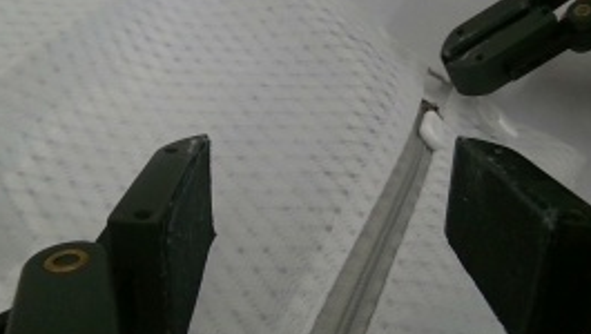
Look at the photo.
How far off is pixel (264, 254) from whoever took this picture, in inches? around 6.1 in
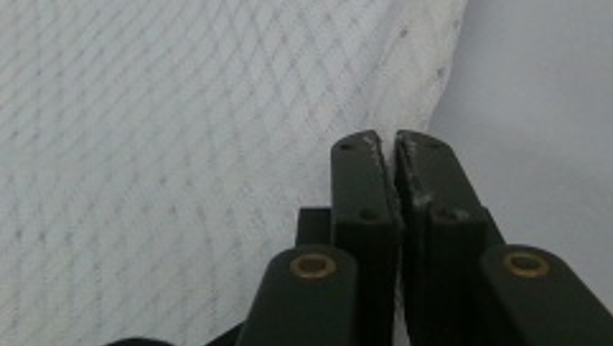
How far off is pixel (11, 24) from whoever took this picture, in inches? around 7.3 in
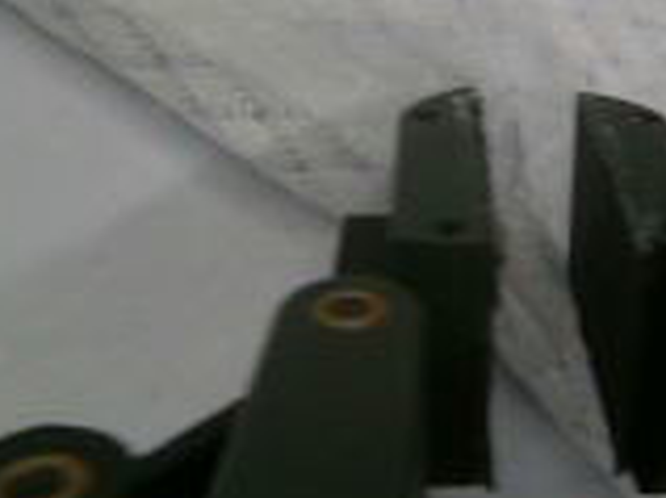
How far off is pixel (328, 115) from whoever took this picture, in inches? around 4.9 in
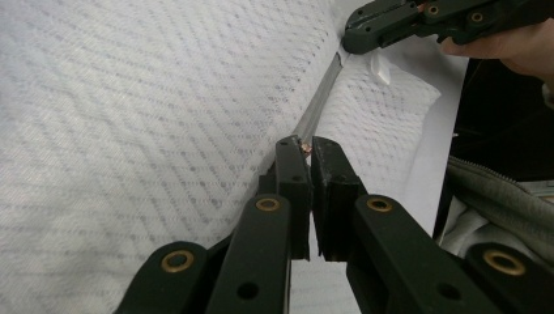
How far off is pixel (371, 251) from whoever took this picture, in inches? around 2.4 in
